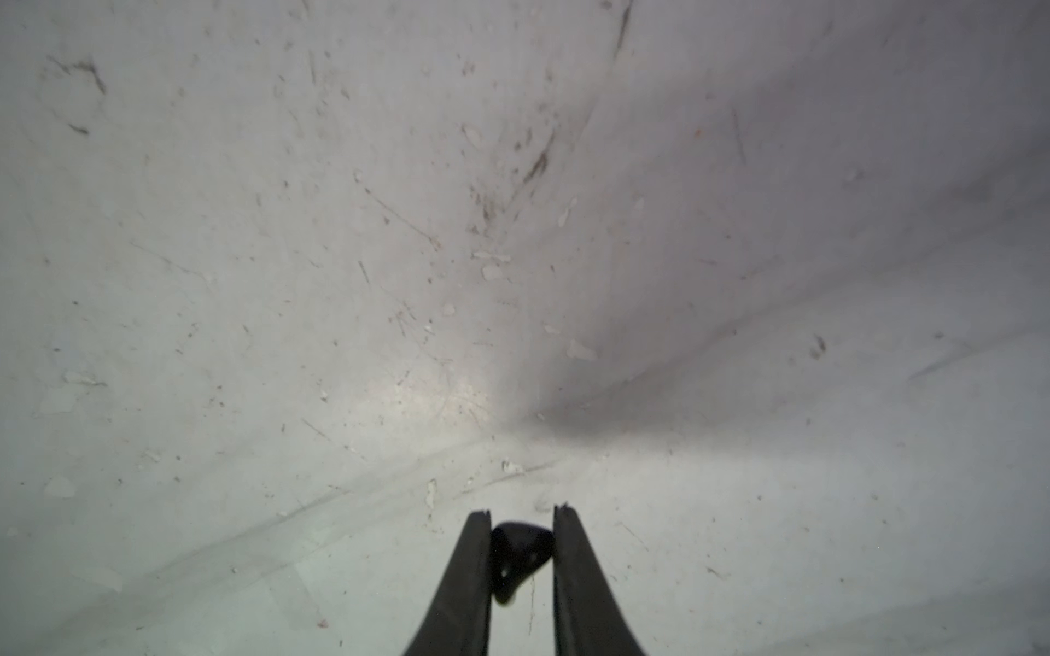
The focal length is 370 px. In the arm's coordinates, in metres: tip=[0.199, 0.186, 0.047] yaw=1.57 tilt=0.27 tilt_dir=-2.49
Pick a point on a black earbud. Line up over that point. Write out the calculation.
Black earbud: pixel (520, 558)
Where the gripper would land: (514, 527)
Gap right in the picture: about 0.003 m
Gap up in the picture: about -0.004 m
Picture right, in the arm's axes = (cos(yaw), sin(yaw)) = (cos(1.57), sin(1.57)) = (0.001, 1.000)
Picture up, in the arm's axes = (-sin(yaw), cos(yaw)) = (-1.000, 0.001)
Move = gap right * picture right + gap up * picture up = 0.003 * (0.001, 1.000) + (-0.004) * (-1.000, 0.001) = (0.004, 0.003) m
Target = tip + move = (0.199, 0.186) + (0.004, 0.003) = (0.203, 0.189) m
Distance to move = sqrt(0.004^2 + 0.003^2) = 0.005 m
Already lined up (within 0.02 m)? 0.005 < 0.02, so yes
